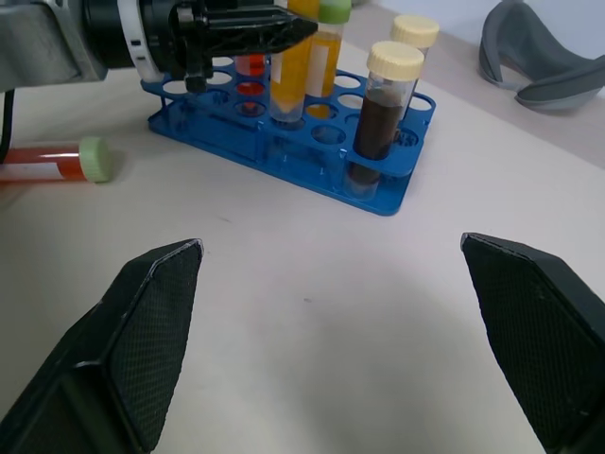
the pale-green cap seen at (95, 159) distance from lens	27.1 centimetres
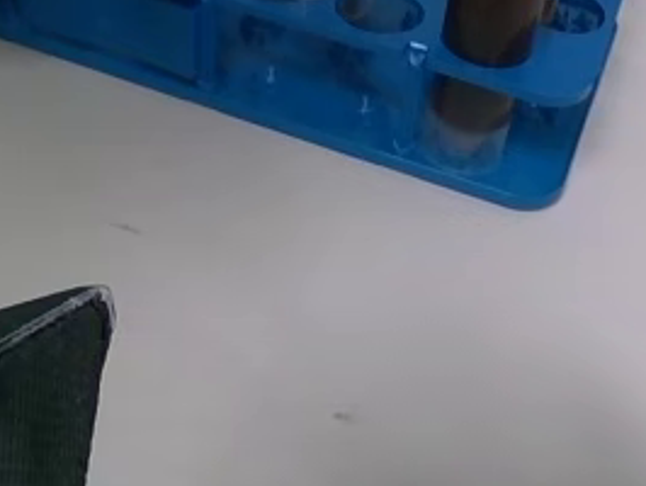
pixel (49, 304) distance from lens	8.9 centimetres
